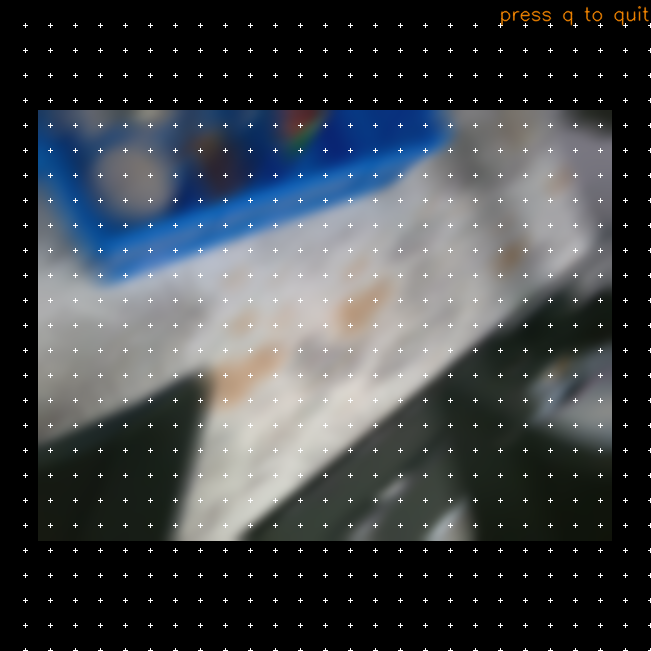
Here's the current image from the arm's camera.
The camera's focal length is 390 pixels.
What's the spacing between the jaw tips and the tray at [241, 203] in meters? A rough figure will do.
0.18

